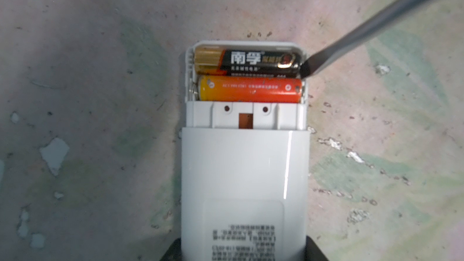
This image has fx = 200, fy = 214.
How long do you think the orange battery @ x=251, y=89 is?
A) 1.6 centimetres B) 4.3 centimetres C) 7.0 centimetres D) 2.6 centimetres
B) 4.3 centimetres
